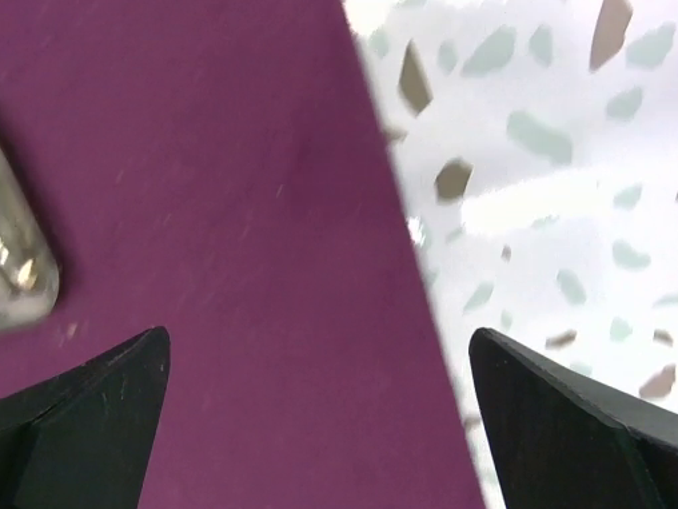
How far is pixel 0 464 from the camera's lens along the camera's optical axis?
0.229ft

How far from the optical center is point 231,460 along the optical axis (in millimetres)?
306

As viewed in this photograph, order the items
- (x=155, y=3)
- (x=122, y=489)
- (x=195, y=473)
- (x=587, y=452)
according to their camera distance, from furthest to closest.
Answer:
(x=195, y=473) → (x=155, y=3) → (x=122, y=489) → (x=587, y=452)

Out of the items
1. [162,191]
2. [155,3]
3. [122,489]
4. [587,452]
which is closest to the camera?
[587,452]

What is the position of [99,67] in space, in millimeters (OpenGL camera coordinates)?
(-104, 81, -227)

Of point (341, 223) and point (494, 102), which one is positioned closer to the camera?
point (494, 102)

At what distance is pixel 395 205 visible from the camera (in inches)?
9.24

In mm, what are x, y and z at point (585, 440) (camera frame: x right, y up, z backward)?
(40, -31, -86)

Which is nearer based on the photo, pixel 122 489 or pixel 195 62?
pixel 122 489

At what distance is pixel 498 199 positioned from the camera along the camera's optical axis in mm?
230

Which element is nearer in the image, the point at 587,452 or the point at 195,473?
the point at 587,452

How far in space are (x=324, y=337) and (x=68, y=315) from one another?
14.1cm

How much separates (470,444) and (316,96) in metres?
0.196

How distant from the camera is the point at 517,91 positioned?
0.213 metres

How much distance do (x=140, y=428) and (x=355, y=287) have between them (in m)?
0.143

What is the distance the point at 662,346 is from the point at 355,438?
0.526 feet

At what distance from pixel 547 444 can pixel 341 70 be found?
0.543ft

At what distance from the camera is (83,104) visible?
23.4 centimetres

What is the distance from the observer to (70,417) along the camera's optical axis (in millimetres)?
90

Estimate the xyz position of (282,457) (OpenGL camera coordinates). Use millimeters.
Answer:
(-33, -118, -300)

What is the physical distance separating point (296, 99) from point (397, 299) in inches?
4.03

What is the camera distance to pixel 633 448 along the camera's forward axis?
2.85 inches

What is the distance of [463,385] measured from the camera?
0.879ft
